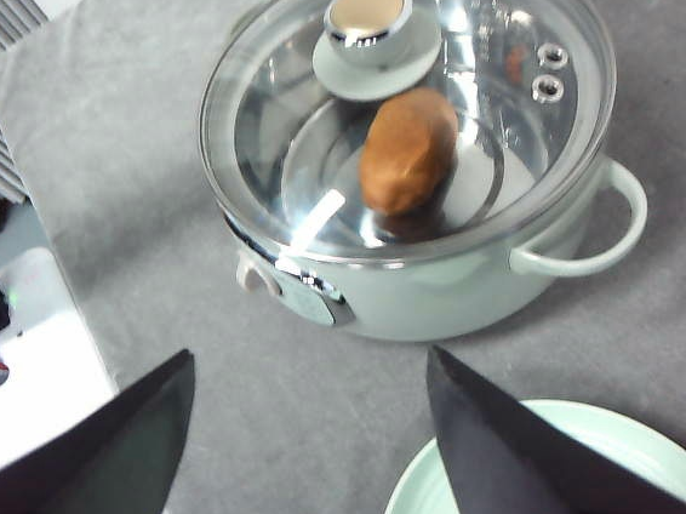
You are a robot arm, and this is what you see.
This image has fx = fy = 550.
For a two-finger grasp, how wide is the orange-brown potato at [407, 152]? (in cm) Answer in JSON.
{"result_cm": 6.5}
